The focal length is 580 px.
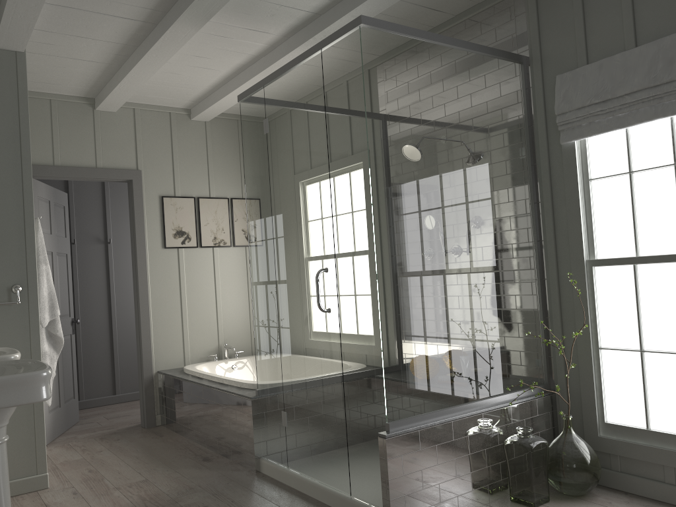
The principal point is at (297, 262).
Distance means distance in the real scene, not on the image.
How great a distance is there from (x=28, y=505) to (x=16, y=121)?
7.41 feet

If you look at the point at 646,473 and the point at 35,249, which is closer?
the point at 646,473

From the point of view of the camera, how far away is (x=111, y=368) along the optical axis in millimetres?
6086

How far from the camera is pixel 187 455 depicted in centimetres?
404

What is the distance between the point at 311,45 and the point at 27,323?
2.50 m

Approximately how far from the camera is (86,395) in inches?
233

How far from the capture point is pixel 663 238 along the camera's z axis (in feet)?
9.16

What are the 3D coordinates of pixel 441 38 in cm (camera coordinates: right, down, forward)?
(73, -113, 295)

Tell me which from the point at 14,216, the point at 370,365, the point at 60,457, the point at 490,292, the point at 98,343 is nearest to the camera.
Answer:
the point at 370,365

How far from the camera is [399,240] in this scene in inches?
108

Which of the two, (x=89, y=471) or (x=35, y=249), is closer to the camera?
(x=35, y=249)

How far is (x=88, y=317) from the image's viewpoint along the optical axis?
599cm

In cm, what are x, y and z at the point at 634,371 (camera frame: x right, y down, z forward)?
(167, 54, 290)

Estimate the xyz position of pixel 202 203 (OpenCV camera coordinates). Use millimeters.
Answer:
(-858, -538, 5322)

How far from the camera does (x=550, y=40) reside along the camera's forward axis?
3.19 m

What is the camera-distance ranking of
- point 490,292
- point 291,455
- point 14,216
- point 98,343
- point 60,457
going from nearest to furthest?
point 490,292
point 291,455
point 14,216
point 60,457
point 98,343

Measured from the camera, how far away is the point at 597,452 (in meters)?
3.06

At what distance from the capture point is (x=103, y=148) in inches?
192

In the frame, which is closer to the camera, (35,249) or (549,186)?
(549,186)

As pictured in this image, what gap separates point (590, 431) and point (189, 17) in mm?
3138

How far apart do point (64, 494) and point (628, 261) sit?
3.35m

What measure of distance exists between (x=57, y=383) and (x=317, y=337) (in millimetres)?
2837

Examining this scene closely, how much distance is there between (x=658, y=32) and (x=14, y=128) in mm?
3533
